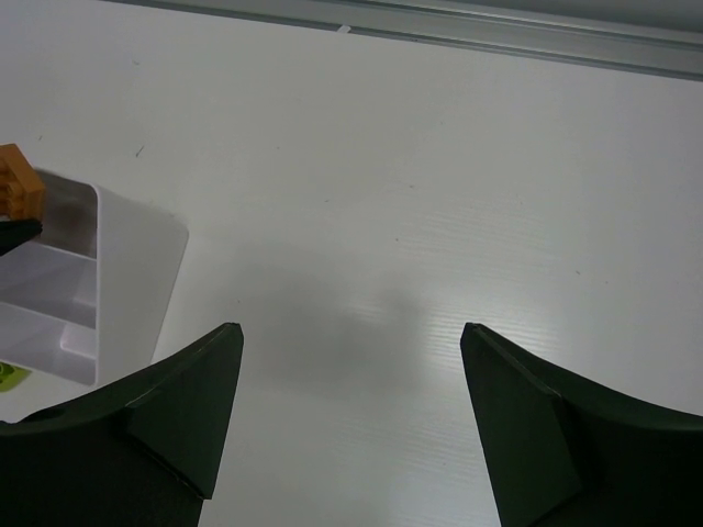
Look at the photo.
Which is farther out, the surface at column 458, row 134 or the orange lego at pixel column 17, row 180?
The surface at column 458, row 134
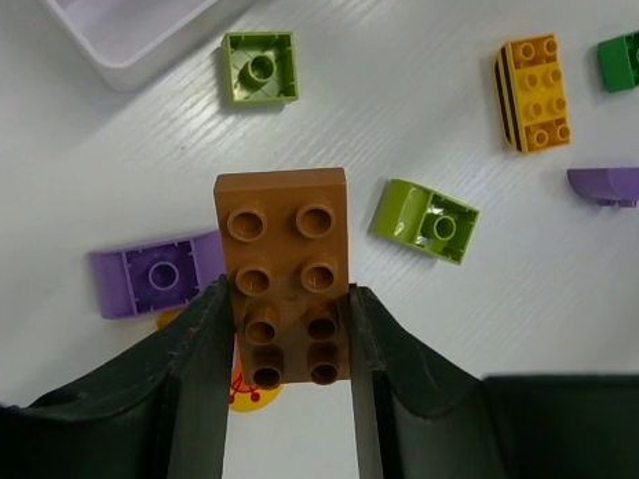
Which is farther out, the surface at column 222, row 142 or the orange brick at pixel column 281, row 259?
The surface at column 222, row 142
